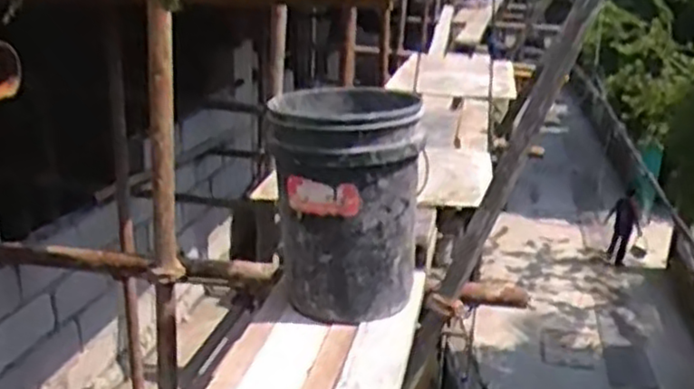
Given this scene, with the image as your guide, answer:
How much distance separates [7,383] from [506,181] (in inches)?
79.55

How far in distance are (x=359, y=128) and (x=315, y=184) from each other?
0.393 ft

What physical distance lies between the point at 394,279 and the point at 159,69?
1.985ft

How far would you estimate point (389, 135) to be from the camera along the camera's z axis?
123.0 cm

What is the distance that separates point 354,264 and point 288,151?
0.774ft

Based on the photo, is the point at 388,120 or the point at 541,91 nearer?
the point at 388,120

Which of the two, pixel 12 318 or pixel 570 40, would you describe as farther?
pixel 12 318

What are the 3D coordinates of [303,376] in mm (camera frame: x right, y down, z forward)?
(-70, 292, 1150)

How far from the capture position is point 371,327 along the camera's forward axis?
1.29 m

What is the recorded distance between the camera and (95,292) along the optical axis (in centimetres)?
271.1

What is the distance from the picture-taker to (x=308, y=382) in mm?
1139

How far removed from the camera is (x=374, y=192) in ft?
4.10

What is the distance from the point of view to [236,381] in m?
1.13

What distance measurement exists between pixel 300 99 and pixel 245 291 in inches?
36.51

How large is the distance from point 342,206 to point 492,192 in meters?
0.40

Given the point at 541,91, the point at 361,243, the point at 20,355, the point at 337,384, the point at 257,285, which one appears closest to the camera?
the point at 337,384

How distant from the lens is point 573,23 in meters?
1.36

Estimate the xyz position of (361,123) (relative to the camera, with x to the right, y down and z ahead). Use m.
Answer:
(0.025, -0.119, 1.205)

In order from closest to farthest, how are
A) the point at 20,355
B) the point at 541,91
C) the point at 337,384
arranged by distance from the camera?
the point at 337,384
the point at 541,91
the point at 20,355

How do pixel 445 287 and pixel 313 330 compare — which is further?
pixel 445 287

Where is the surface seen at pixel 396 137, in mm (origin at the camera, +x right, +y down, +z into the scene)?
(85, -97, 1239)

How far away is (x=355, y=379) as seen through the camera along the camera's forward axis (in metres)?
1.14

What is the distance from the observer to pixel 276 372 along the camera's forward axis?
114.7cm
